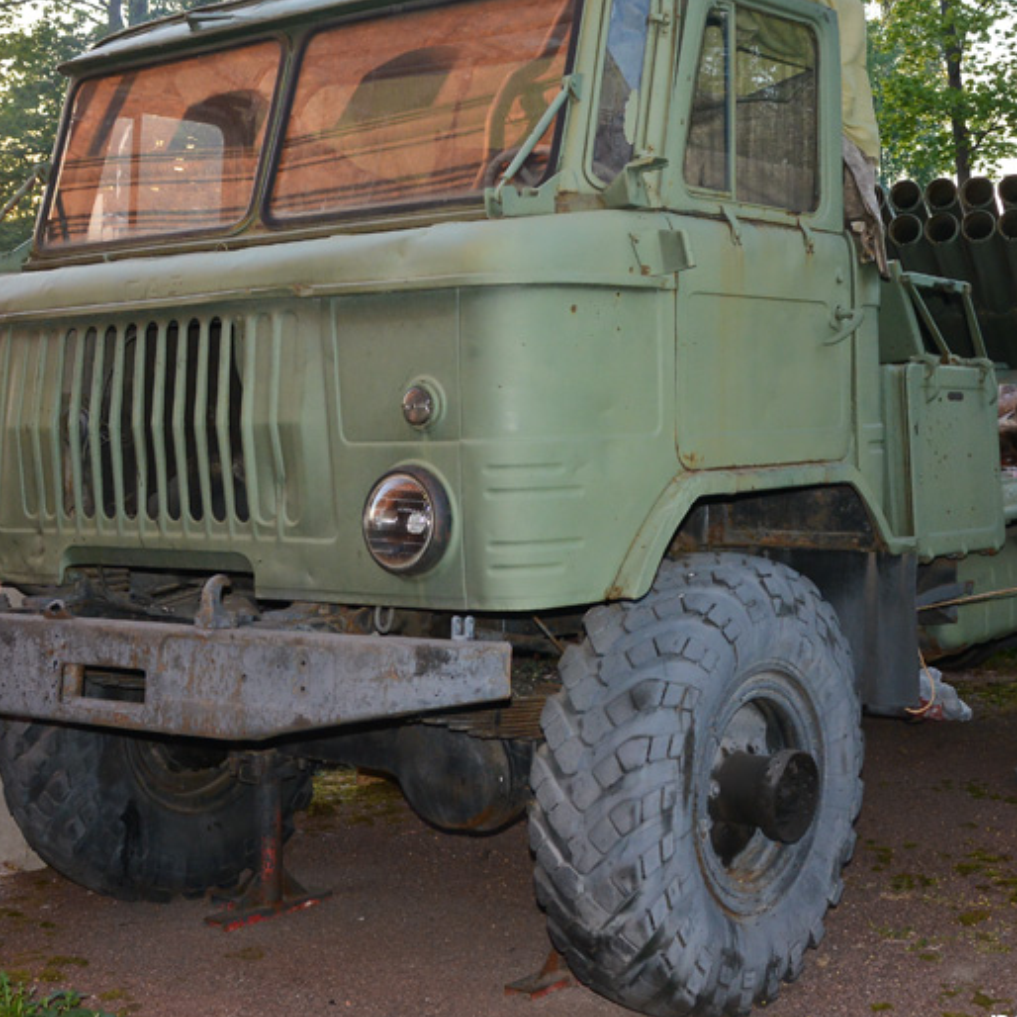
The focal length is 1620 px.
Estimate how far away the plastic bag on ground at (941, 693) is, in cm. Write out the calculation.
Edges: (904, 711), (972, 711)
Actual size ≈ 25.4 cm
Apparent size = 972 - 904 = 68 px
Distance from the camera = focal length · actual size / apparent size = 1620 · 25.4 / 68 = 605.1 cm
